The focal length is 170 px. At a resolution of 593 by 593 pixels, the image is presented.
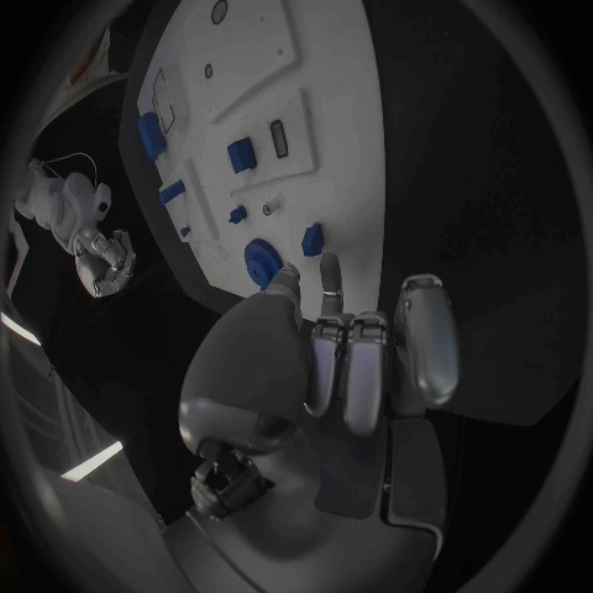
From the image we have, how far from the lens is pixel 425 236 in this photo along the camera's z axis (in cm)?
11.1

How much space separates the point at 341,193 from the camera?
4.81 inches

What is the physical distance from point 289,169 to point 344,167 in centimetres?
4.4

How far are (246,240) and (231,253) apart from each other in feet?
0.177

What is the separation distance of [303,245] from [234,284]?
216mm

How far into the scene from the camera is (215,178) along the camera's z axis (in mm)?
177

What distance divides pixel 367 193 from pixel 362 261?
52 millimetres

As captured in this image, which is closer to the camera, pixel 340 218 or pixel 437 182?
pixel 437 182

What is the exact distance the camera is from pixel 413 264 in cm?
12.9

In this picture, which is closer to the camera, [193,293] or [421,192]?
[421,192]

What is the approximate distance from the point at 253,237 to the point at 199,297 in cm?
43.7

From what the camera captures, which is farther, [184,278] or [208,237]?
[184,278]

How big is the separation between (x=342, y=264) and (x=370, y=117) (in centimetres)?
10.7

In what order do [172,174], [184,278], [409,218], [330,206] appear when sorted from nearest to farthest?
[409,218] < [330,206] < [172,174] < [184,278]

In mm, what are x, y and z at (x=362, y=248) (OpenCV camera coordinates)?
(56, -34, 141)

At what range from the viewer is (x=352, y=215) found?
128 millimetres

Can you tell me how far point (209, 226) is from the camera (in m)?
0.226

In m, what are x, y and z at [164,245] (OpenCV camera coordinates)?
(-0.467, -0.143, 0.459)

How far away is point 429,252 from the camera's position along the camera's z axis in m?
0.115

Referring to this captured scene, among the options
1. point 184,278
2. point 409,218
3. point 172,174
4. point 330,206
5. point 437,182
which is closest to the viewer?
point 437,182

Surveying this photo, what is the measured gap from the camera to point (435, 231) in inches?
4.07

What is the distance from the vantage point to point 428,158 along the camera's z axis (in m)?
0.079

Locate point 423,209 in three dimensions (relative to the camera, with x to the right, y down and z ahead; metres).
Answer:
(0.094, -0.054, 0.101)
